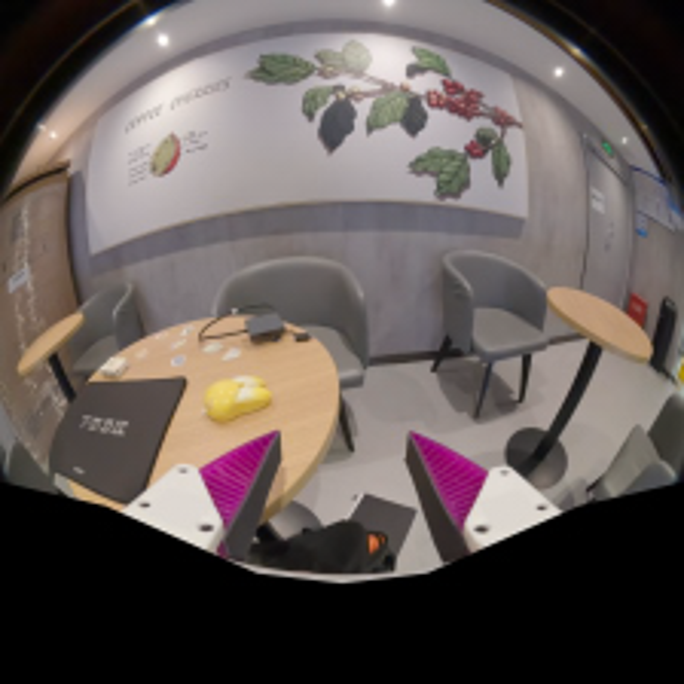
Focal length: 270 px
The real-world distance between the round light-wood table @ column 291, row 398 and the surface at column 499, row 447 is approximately 131.7 centimeters.
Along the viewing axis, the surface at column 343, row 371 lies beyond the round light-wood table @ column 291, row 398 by 66.5 centimeters.
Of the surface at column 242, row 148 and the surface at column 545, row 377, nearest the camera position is the surface at column 242, row 148.
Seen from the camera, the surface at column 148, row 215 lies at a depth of 111.7 centimeters.
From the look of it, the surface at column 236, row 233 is 130.5 centimeters from the camera.
